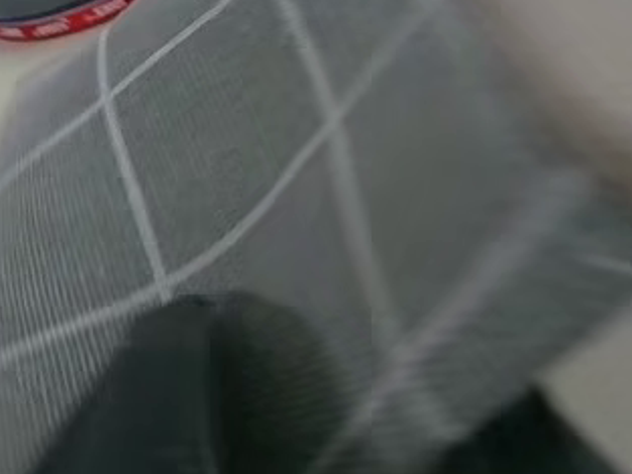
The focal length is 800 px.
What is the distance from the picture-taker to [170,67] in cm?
14.0

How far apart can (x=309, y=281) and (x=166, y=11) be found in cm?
8.2

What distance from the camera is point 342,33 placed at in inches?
4.44

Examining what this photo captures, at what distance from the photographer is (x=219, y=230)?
4.40 inches

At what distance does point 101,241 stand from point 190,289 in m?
0.026

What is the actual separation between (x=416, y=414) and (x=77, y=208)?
85mm

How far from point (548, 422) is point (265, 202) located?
5.2 cm

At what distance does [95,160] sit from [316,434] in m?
0.081

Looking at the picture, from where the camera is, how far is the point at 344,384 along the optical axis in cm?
7.7

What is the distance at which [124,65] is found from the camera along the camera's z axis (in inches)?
6.00

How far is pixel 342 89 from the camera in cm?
10.6

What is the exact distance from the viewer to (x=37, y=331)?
124 millimetres

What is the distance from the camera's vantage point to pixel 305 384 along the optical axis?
80 mm

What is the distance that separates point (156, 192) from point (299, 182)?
0.103 ft

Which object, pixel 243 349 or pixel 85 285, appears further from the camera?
pixel 85 285

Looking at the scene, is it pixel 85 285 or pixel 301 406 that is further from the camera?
pixel 85 285

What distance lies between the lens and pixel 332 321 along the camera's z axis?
83mm

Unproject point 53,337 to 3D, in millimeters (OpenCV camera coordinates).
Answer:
(-41, 16, 121)

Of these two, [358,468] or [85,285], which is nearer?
[358,468]

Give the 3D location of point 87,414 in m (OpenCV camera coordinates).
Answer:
(-0.020, 0.016, 0.067)

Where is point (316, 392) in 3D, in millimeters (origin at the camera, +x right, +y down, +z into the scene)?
(0, 15, 79)
